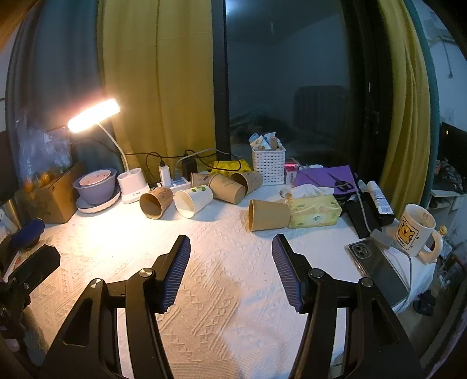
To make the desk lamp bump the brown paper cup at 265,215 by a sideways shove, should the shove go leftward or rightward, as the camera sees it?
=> Rightward
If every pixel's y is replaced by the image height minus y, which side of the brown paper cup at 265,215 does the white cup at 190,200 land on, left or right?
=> Left
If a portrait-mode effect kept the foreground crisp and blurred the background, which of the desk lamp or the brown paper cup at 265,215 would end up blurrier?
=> The desk lamp
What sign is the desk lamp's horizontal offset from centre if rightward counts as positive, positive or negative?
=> Negative
